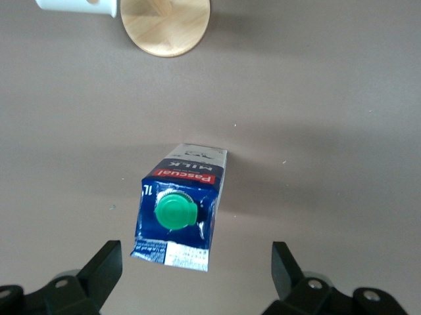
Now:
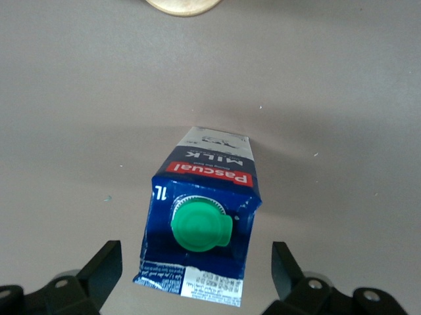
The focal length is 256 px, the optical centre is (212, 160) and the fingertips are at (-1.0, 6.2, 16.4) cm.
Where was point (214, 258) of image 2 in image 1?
[186, 235]
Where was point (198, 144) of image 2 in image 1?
[180, 156]
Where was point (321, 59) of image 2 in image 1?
[280, 84]
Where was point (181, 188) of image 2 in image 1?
[162, 186]
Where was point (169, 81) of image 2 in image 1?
[159, 108]
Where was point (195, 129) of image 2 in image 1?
[182, 145]
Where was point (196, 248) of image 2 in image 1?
[173, 227]
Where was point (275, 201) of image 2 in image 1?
[253, 203]
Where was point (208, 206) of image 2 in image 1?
[181, 197]
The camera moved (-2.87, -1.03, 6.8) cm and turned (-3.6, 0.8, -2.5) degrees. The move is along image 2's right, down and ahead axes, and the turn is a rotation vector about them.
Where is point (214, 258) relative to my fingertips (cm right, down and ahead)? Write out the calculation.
Same point in image 1: (186, 235)
Lens distortion: small
Corrected for the turn = (186, 235) rotated by (3.6, -0.8, 2.5) degrees = (180, 217)
Parallax in y = 217 - 258 = -41 px
Pixels from centre = 217 - 160 = 57 px
Depth = (focal length · move down - pixels from centre · move ahead) / parallax = (256 · (-1.03) - 57 · 6.8) / (-41) = (-263.68 - 387.6) / (-41) = -651.28 / (-41) = 15.9 cm
Right of the camera = (x - centre x) · depth / focal length = (214 - 212) · 15.9 / 256 = 0.1 cm
Down from the camera = (y - centre y) · depth / focal length = (258 - 160) · 15.9 / 256 = 6.1 cm
Offset = (right, down, depth) - fingertips = (0.1, 6.1, 15.9) - (-1.0, 6.2, 16.4) = (1.1, -0.1, -0.5) cm
Between the fingers? yes
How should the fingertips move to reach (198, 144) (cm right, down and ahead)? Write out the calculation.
Same point in image 1: (180, 156)
Lens distortion: small
Corrected for the turn = (180, 156) rotated by (3.6, -0.8, 2.5) degrees = (177, 138)
Parallax in x = 177 - 198 = -21 px
Pixels from centre = 177 - 212 = -35 px
Depth = (focal length · move right - pixels from centre · move ahead) / parallax = (256 · (-2.87) - (-35) · 6.8) / (-21) = (-734.72 - (-238)) / (-21) = -496.72 / (-21) = 23.7 cm
Right of the camera = (x - centre x) · depth / focal length = (198 - 212) · 23.7 / 256 = -1.3 cm
Down from the camera = (y - centre y) · depth / focal length = (144 - 160) · 23.7 / 256 = -1.5 cm
Offset = (right, down, depth) - fingertips = (-1.3, -1.5, 23.7) - (-1.0, 6.2, 16.4) = (-0.3, -7.7, 7.3) cm
Between the fingers? no
